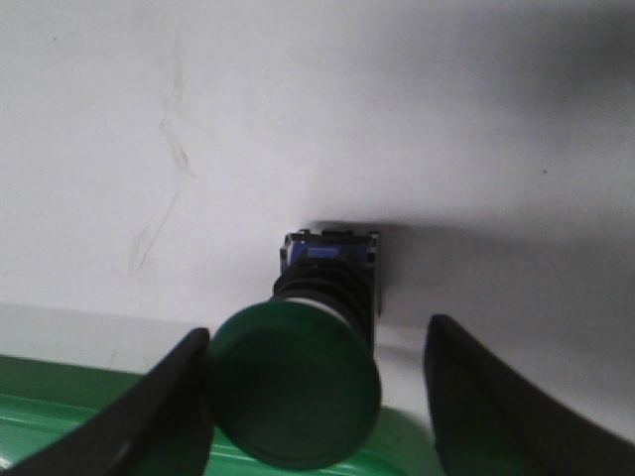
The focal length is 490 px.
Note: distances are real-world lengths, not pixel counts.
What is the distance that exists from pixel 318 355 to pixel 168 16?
13.0 centimetres

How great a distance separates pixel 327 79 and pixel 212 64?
0.04 metres

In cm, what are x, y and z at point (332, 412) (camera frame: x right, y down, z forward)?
(0.4, 3.8, 10.0)

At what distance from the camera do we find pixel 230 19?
16.3 cm

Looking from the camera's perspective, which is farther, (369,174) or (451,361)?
(369,174)

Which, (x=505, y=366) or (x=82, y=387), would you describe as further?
(x=82, y=387)

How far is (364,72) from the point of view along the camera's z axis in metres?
0.16

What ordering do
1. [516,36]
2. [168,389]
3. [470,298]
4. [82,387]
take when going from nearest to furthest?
[168,389]
[516,36]
[470,298]
[82,387]

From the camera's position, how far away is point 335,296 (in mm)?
121

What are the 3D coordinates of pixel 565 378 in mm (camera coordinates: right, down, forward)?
(86, 52, 169)

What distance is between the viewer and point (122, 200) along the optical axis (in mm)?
186

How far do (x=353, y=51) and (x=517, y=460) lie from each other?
12.7 centimetres

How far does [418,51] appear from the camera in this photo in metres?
0.15

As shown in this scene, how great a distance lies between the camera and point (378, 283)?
0.17 metres

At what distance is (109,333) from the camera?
0.649 feet

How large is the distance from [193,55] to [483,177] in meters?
0.11

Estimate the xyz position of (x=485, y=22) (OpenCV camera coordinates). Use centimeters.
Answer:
(5.2, -6.2, 14.9)

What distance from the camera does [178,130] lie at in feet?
0.57

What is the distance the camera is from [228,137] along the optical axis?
17.2 cm

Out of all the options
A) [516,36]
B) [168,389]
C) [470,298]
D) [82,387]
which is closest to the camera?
[168,389]

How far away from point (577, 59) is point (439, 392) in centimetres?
10.8

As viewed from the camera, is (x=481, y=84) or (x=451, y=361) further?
(x=481, y=84)

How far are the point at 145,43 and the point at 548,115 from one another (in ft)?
0.44
